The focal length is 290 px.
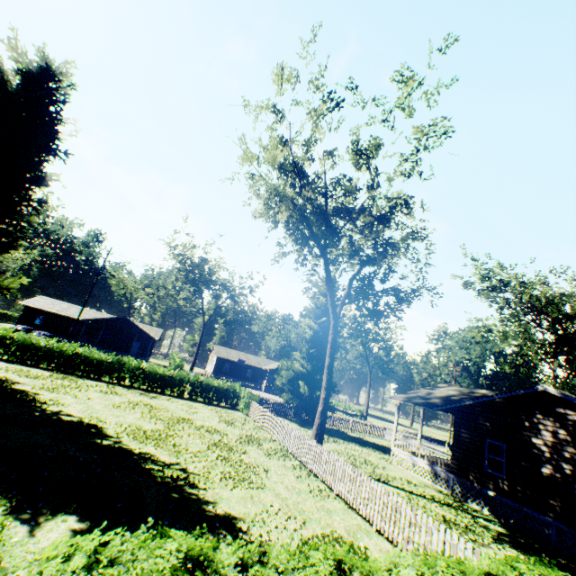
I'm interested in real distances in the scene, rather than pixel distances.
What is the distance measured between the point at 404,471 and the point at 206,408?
15.5m

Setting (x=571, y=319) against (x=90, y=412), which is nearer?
(x=90, y=412)

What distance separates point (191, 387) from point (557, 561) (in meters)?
25.3

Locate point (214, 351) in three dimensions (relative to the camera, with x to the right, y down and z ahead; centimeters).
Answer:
(-1660, 1436, 6519)

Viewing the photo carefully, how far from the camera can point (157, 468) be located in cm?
988

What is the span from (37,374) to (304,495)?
1945cm

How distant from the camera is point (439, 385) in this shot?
25.0 m

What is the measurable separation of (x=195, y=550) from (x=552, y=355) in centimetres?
4665

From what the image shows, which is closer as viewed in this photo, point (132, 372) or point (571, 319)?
point (132, 372)

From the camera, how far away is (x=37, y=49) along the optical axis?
62.3 feet

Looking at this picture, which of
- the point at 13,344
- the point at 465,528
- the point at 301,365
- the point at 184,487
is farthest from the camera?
the point at 301,365

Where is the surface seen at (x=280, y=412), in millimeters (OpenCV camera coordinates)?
(-806, 13126, 30328)

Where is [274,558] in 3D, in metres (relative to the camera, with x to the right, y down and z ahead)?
(-0.19, 3.72, 3.96)

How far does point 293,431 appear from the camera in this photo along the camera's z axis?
54.6 ft

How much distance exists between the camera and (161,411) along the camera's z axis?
59.3 ft

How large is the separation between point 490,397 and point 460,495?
21.2ft

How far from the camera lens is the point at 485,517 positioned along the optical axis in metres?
14.1

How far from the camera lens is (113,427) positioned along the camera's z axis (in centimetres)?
1300

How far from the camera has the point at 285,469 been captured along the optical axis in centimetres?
1350

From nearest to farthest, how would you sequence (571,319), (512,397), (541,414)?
(541,414) → (512,397) → (571,319)

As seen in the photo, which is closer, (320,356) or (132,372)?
(132,372)

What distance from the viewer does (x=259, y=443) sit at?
1692 centimetres

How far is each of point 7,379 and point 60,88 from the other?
19211mm
